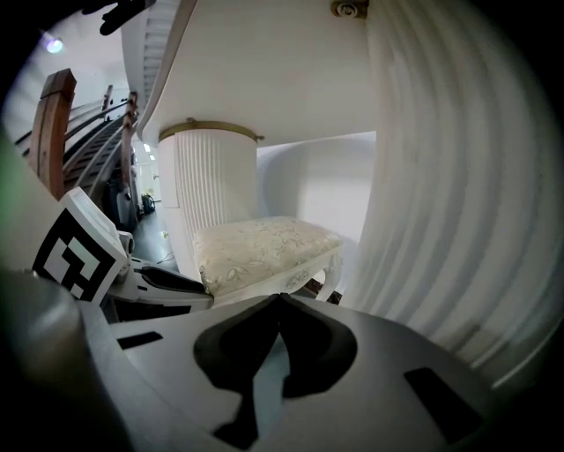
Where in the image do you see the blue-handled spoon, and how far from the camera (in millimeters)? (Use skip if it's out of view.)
skip
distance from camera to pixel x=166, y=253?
~948 millimeters
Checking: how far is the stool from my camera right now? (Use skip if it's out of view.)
~241 millimeters
